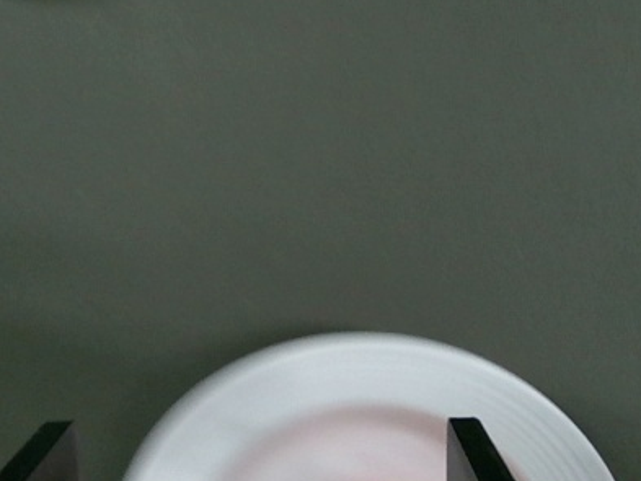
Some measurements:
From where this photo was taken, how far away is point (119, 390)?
around 30.0 cm
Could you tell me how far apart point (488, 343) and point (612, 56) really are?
around 13.6 cm
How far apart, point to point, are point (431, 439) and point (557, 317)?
around 7.8 cm
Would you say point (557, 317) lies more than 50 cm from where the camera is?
no
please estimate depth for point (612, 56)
around 27.0 cm
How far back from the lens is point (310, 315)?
around 29.1 cm
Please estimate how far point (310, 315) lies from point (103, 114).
around 13.2 cm
